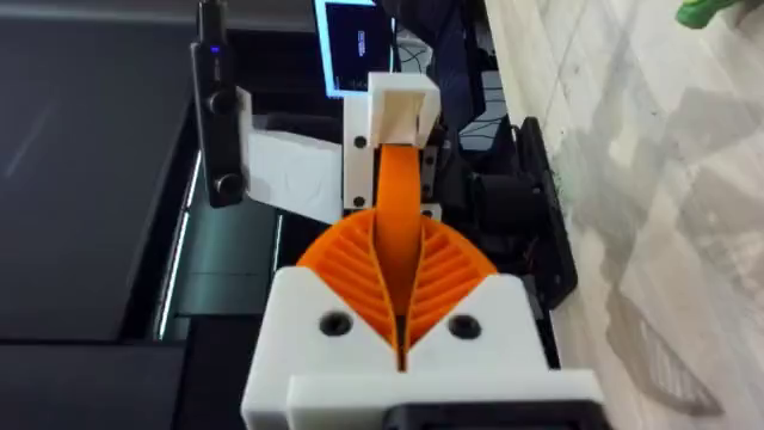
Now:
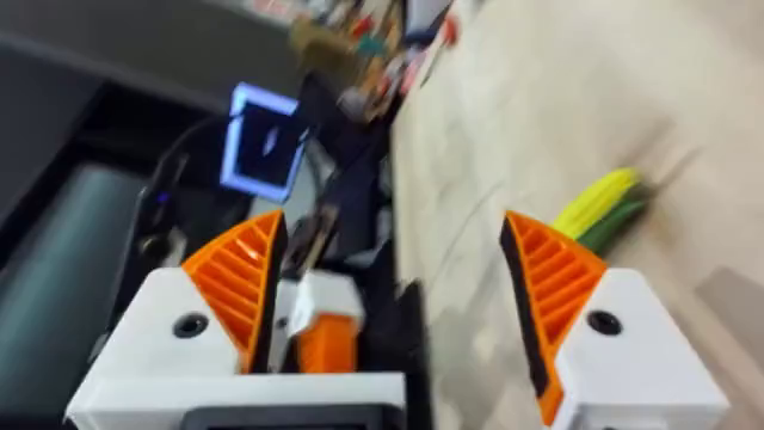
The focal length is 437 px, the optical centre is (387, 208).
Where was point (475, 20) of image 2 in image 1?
out of view
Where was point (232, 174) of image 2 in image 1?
[334, 86]
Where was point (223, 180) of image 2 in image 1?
[329, 93]
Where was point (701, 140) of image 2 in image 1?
out of view
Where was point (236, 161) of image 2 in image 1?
[334, 70]
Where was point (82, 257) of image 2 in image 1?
hidden
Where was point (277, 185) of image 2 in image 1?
hidden
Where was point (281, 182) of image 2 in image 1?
hidden
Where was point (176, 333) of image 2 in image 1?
on the gripper
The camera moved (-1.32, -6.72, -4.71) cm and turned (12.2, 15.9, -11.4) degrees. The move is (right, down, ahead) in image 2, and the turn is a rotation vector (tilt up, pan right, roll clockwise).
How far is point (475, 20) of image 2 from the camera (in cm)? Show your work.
Match in image 1: out of view, so can't triangulate
Depth ≈ 61.3 cm
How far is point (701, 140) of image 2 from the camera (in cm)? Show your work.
Match in image 1: out of view, so can't triangulate
Depth ≈ 24.3 cm
